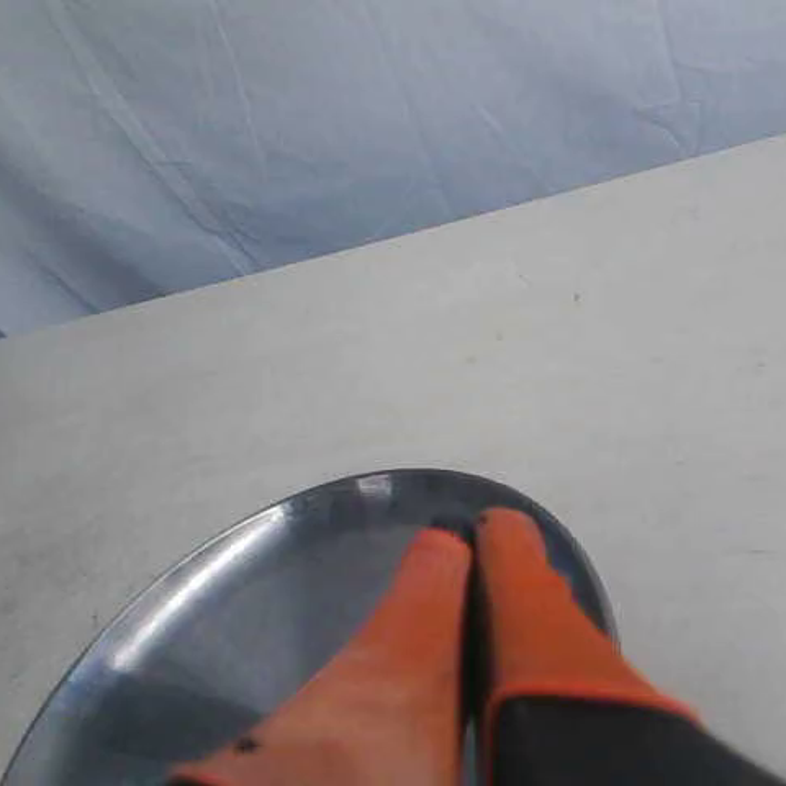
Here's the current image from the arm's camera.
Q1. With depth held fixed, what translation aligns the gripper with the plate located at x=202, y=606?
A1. left: 13.4 cm, down: 18.5 cm

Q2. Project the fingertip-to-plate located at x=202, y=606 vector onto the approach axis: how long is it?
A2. 23.6 cm

